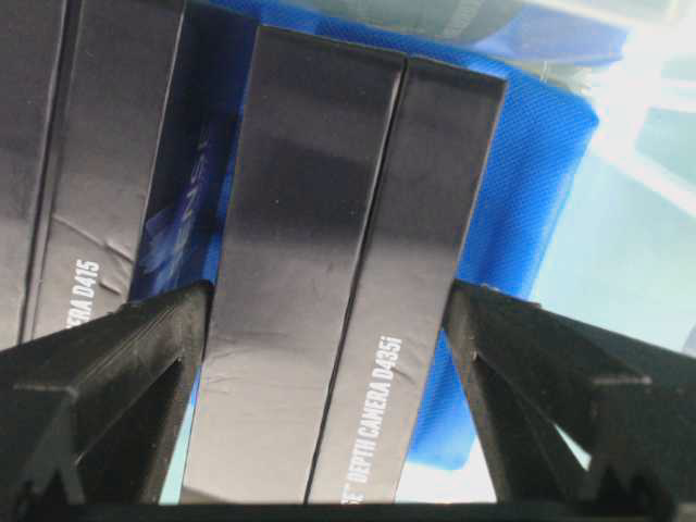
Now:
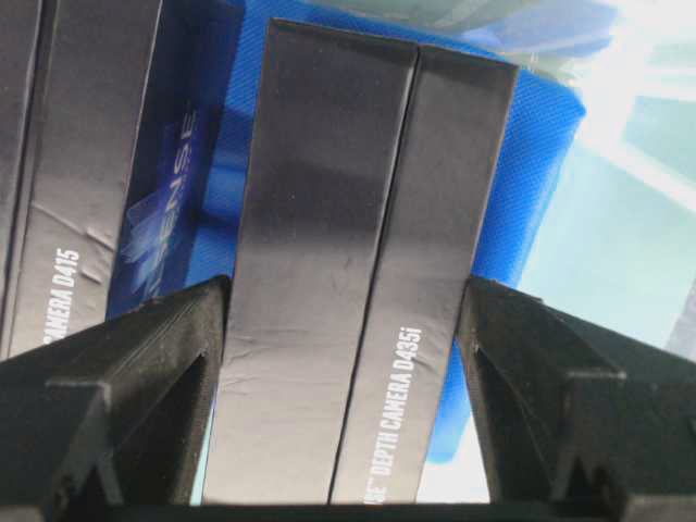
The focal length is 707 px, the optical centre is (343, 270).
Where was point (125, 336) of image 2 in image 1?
on the gripper
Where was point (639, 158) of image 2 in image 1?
[654, 171]
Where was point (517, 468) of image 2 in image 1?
on the gripper
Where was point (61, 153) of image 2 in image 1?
[82, 167]
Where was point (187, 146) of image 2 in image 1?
[203, 156]
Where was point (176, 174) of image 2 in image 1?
[193, 184]
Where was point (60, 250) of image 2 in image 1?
[80, 261]
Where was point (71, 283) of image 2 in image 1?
[90, 293]
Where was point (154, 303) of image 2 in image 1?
on the gripper
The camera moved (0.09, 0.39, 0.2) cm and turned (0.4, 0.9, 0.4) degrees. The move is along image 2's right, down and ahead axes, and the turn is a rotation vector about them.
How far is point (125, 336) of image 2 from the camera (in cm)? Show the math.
In image 1: it moves with the camera, so can't triangulate
Estimated depth: about 11.3 cm
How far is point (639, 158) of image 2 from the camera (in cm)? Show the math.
In image 1: (654, 171)
Lens distortion: small
With the camera's turn undone = (654, 171) rotated by (-0.4, -0.9, -0.4) degrees = (640, 175)
Shift in y = 175 - 158 = 17 px
Pixels from centre = 175 - 270 = -95 px
Depth = (focal length * move down - pixels from centre * move ahead) / shift = (707 * 0.39 - (-95) * 0.2) / 17 = (275.73 - (-19)) / 17 = 294.73 / 17 = 17.3 cm
